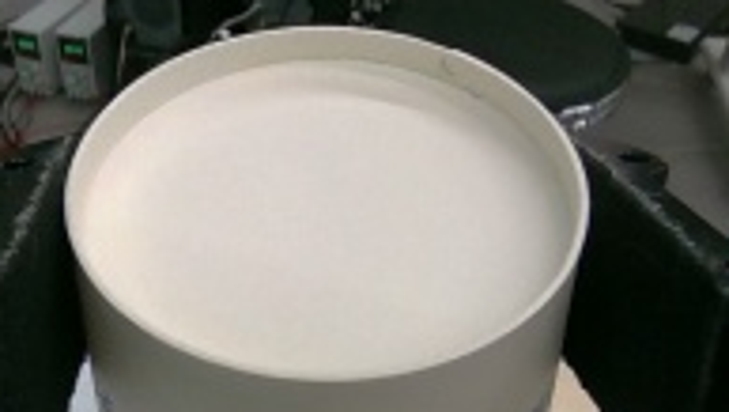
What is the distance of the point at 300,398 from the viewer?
7.7cm

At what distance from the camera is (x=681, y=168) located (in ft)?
5.423

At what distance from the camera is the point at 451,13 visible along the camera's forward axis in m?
1.099

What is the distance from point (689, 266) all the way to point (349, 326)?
33 mm

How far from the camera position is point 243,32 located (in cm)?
161.3

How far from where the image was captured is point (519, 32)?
3.490ft

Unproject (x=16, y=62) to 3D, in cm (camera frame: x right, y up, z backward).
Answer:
(-73.3, 30.4, -166.3)

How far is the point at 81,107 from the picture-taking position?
1.669 metres

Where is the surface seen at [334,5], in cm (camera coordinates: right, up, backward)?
(-7.1, 42.5, -177.5)

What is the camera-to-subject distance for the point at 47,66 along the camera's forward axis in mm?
1647

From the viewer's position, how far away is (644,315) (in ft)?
0.294

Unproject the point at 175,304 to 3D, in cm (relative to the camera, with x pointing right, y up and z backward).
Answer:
(-2.0, -1.0, -8.4)

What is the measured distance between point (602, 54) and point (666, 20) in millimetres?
1081

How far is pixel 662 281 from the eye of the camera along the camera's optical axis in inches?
3.42
